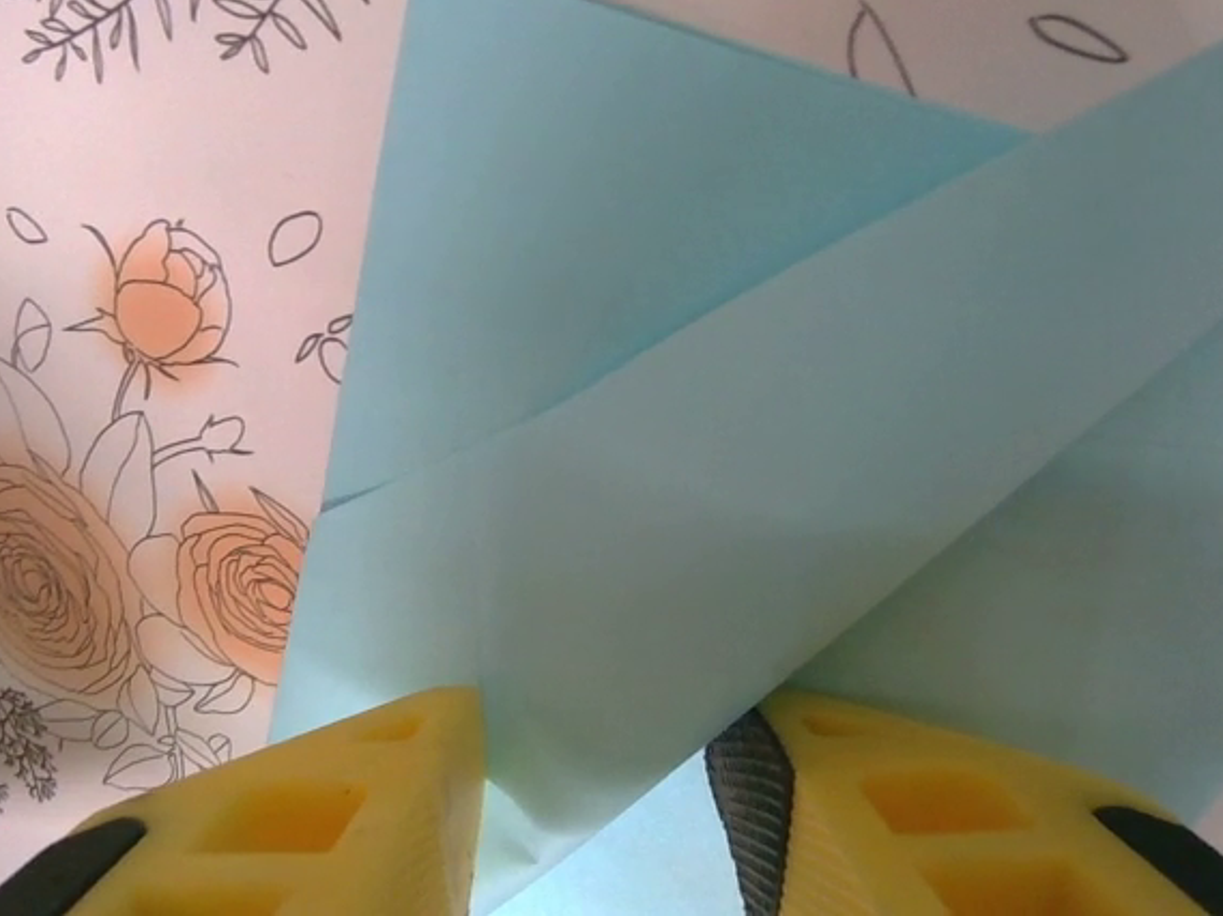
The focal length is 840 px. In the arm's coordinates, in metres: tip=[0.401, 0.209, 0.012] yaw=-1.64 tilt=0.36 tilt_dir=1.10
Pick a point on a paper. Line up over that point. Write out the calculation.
Paper: at (650, 549)
Going straight down, the gripper lands at: (616, 719)
Offset right in the image ~ 0.005 m
Offset up in the image ~ 0.023 m
Image right, in the arm's axes = (cos(yaw), sin(yaw)) = (cos(-1.64), sin(-1.64)) = (-0.069, -0.998)
Image up, in the arm's axes = (-sin(yaw), cos(yaw)) = (0.998, -0.069)
Move = offset right * image right + offset up * image up = 0.005 * (-0.069, -0.998) + 0.023 * (0.998, -0.069) = (0.023, -0.007) m
Target = tip + move = (0.401, 0.209) + (0.023, -0.007) = (0.424, 0.202) m
Distance to move = sqrt(0.023**2 + (-0.007)**2) = 0.024 m
Lined up already (within 0.02 m)? 0.024 >= 0.02, so no
